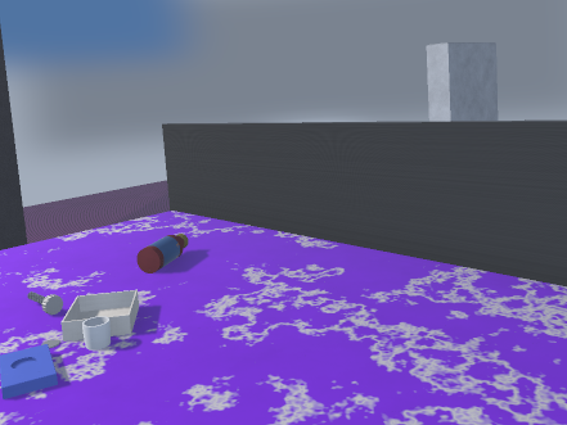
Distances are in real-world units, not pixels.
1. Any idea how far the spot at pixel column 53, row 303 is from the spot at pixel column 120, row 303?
3.9 in
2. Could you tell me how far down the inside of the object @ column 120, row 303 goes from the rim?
1.0 in
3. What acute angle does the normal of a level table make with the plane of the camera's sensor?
12°
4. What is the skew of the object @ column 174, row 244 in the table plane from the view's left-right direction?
73°
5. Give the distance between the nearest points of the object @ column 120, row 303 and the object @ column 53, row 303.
1.1 in
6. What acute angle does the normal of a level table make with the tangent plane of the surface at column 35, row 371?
88°
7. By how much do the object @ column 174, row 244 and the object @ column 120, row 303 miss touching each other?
5.9 in
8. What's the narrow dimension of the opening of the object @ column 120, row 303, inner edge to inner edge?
3.3 in
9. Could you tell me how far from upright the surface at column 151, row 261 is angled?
0°
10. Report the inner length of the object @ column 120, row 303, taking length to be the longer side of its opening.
3.7 in
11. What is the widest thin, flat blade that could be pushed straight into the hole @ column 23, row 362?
1.1 in
